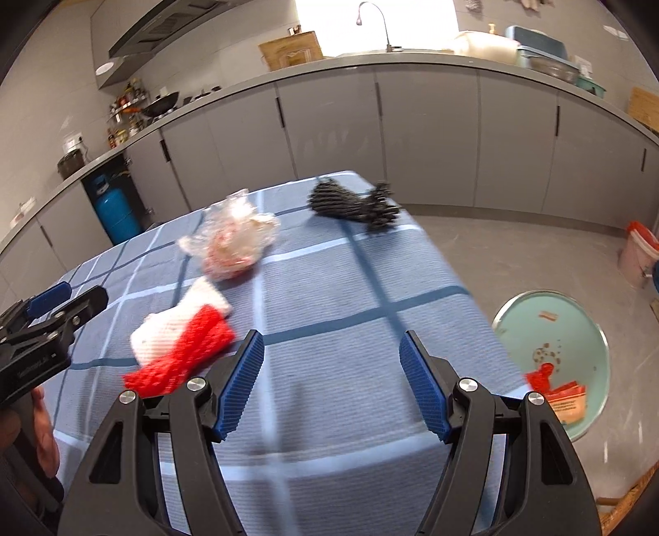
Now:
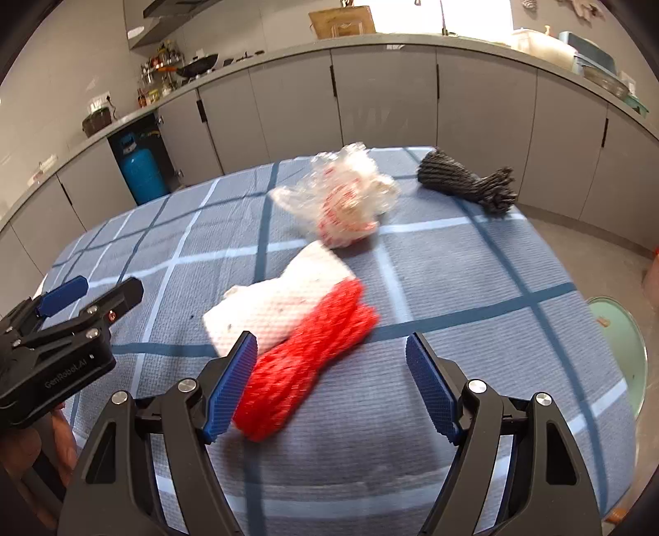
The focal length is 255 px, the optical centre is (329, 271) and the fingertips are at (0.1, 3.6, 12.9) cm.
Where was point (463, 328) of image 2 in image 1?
[306, 340]
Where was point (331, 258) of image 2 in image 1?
[210, 289]
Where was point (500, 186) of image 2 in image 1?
[373, 203]
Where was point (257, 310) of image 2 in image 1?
[159, 329]
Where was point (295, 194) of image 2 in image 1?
[193, 240]
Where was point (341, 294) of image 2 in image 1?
[198, 317]
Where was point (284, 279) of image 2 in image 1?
[178, 307]
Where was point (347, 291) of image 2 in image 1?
[203, 314]
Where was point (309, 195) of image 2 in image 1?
[203, 240]
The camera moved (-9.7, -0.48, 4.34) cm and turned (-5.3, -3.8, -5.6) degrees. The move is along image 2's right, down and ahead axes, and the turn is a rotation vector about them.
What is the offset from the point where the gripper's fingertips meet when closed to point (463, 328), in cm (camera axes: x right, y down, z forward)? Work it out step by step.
Same point in image 1: (306, 340)
Lens distortion: too large to triangulate
Depth by eye ≈ 14.9 cm
Right of the camera ≈ 8.8 cm
Down from the camera ≈ 3.8 cm
From the fingertips = (right, down, depth) − fingertips = (8.8, 3.8, 14.9) − (0.1, 3.6, 12.9) = (8.7, 0.2, 2.0) cm
Between the fingers? no
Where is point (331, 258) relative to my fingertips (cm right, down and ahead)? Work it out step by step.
Same point in image 1: (210, 289)
Lens distortion: too large to triangulate
Depth by eye ≈ 17.9 cm
Right of the camera = (x − centre x) × depth ÷ focal length = (331 − 329) × 17.9 ÷ 255 = 0.1 cm
Down from the camera = (y − centre y) × depth ÷ focal length = (258 − 271) × 17.9 ÷ 255 = -0.9 cm
From the fingertips = (right, down, depth) − fingertips = (0.1, -0.9, 17.9) − (0.1, 3.6, 12.9) = (0.0, -4.5, 5.0) cm
Between the fingers? no
